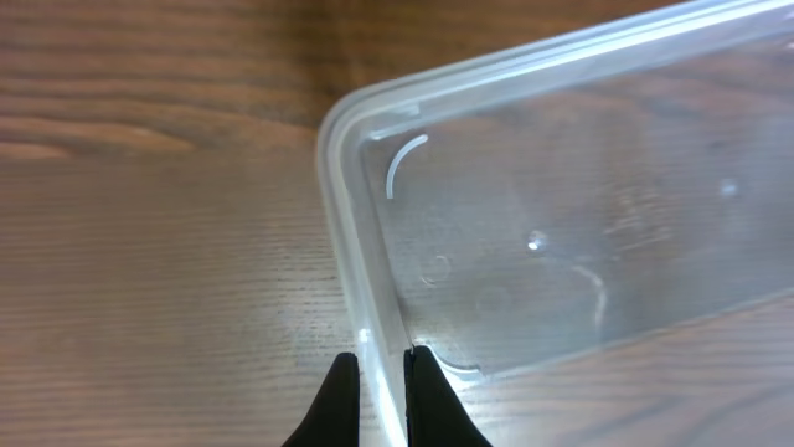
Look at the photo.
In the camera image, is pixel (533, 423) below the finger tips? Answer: Yep.
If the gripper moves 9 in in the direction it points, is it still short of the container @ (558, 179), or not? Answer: Nope.
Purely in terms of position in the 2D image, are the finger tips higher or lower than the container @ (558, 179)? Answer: Lower.
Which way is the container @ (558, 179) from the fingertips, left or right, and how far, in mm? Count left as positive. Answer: -90
